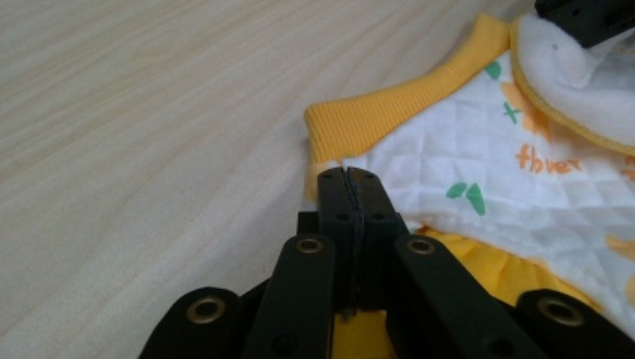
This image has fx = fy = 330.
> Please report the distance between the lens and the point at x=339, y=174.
0.093 meters.
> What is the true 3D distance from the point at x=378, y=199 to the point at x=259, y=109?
0.072 meters.
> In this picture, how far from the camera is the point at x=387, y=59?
0.150 meters.
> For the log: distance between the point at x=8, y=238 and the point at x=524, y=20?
0.197 meters.
